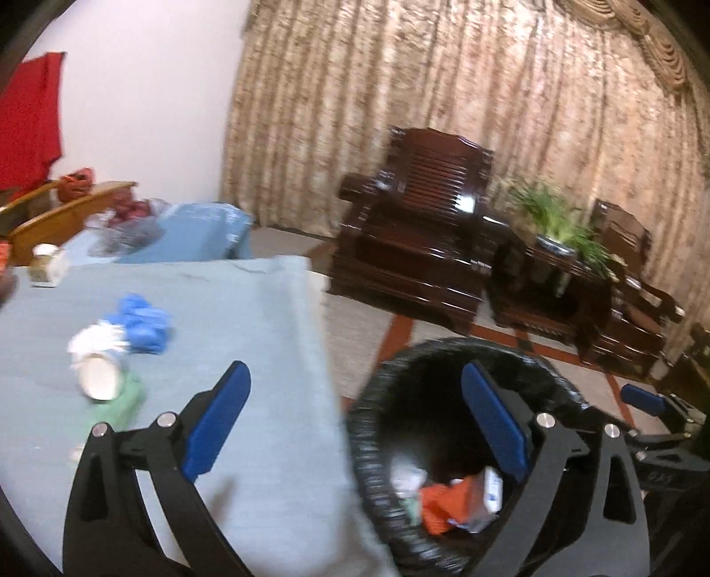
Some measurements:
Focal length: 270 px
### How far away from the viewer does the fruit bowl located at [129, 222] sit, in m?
The fruit bowl located at [129, 222] appears at a camera distance of 0.460 m.

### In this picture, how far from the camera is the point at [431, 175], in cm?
The camera sees the point at [431, 175] at a depth of 163.6 cm.

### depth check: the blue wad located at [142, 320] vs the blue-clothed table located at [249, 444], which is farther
When the blue wad located at [142, 320] and the blue-clothed table located at [249, 444] are compared by camera distance, the farther is the blue wad.

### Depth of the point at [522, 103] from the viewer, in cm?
The point at [522, 103] appears at a camera distance of 134.7 cm.

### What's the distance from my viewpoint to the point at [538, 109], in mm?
In camera coordinates, the point at [538, 109] has a depth of 1288 mm.

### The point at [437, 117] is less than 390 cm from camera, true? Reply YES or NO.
YES.

